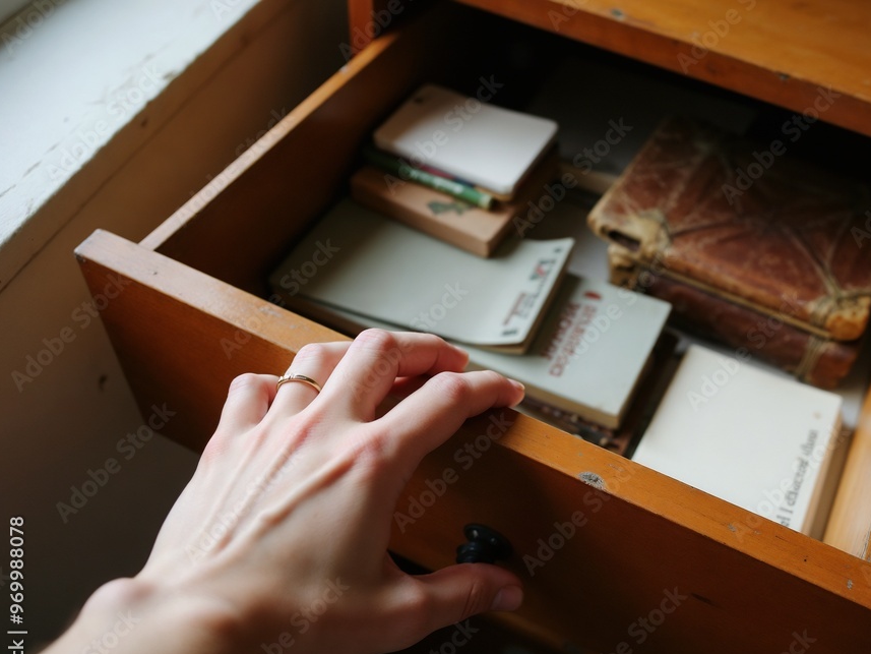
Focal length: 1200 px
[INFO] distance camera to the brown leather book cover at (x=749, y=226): 56.0 centimeters.
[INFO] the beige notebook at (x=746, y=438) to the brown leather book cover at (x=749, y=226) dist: 11.5 centimeters.
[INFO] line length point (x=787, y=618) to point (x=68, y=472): 30.9 centimeters.
